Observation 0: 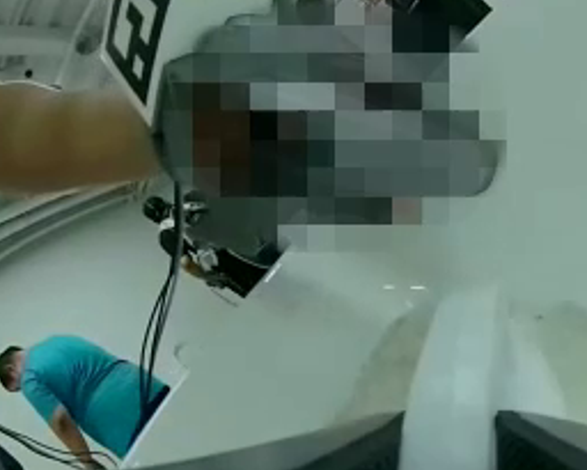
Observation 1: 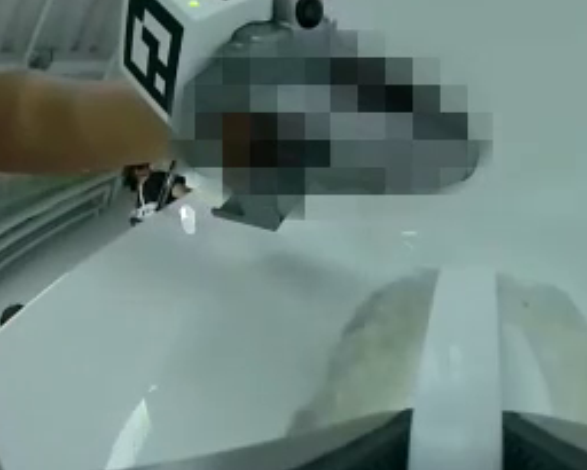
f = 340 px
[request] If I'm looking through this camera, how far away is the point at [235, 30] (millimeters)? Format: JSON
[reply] {"answer_mm": 181}
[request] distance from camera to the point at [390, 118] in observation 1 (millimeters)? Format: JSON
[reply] {"answer_mm": 155}
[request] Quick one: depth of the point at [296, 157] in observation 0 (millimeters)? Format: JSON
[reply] {"answer_mm": 145}
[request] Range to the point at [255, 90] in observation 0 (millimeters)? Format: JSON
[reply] {"answer_mm": 140}
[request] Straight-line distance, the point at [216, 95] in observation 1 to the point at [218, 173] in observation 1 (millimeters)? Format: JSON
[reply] {"answer_mm": 46}
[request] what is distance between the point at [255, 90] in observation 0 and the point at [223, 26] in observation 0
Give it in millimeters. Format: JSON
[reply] {"answer_mm": 48}
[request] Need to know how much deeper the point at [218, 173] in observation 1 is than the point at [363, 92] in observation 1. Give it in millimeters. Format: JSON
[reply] {"answer_mm": 46}
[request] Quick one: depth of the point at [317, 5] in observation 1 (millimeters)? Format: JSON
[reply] {"answer_mm": 188}
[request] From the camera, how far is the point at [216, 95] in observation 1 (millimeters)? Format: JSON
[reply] {"answer_mm": 178}
